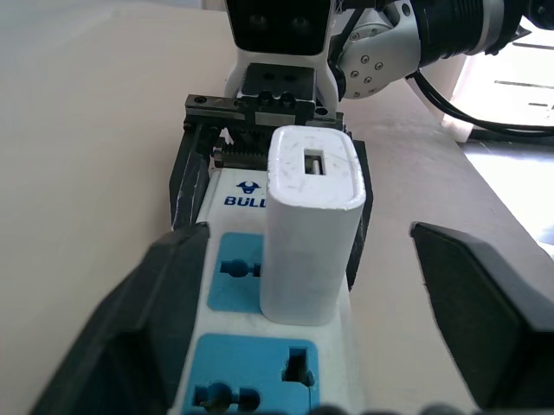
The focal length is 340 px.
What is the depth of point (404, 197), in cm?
21.8
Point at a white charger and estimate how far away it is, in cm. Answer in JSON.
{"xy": [316, 189], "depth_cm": 8.8}
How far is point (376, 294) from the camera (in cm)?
15.7
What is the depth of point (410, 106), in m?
0.328
